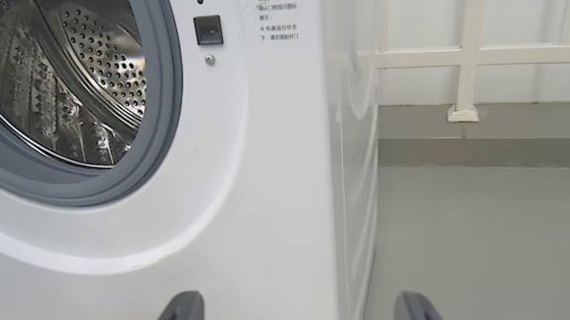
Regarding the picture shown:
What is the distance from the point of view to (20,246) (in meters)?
0.547

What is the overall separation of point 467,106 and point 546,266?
0.505 m

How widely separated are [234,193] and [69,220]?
212 millimetres

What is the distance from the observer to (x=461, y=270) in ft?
2.564

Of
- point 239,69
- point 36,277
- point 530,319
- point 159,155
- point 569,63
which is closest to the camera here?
point 239,69

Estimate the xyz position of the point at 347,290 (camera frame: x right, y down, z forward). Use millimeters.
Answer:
(64, 133, 489)

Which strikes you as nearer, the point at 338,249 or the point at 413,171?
the point at 338,249

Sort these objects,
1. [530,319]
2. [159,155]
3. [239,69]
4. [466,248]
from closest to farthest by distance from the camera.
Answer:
[239,69] → [159,155] → [530,319] → [466,248]

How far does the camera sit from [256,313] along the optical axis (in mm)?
491

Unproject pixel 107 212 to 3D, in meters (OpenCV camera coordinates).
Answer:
(-0.184, 0.054, 0.504)

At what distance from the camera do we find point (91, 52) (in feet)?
2.354

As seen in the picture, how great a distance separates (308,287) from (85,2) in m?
0.518

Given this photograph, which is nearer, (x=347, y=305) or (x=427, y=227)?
(x=347, y=305)

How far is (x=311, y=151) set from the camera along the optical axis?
1.292 feet

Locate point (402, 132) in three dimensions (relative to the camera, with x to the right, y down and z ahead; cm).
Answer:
(27.5, -6.5, 117.1)

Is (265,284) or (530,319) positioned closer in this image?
(265,284)

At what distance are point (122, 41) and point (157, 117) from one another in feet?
1.149

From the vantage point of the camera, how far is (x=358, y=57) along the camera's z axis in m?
0.517

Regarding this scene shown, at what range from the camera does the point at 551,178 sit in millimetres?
1032

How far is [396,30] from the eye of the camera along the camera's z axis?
118.5cm

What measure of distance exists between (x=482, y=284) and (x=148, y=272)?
51.6cm

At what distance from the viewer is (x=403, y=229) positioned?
914 mm

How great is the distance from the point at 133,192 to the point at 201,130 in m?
0.112
